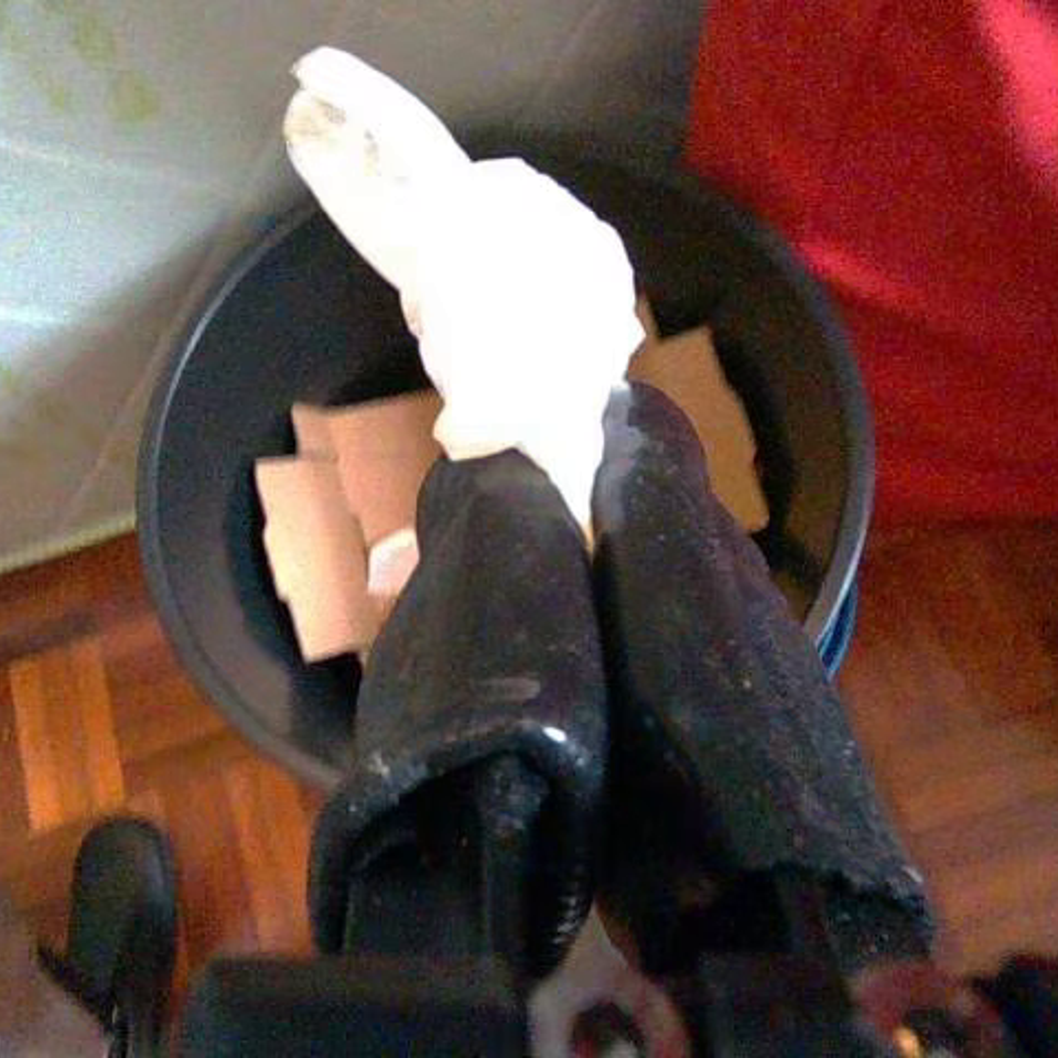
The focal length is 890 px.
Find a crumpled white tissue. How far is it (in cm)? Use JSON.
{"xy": [477, 274], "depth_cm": 8.7}
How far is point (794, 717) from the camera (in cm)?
5.8
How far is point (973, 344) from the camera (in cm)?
38.5
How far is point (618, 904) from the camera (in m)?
0.063
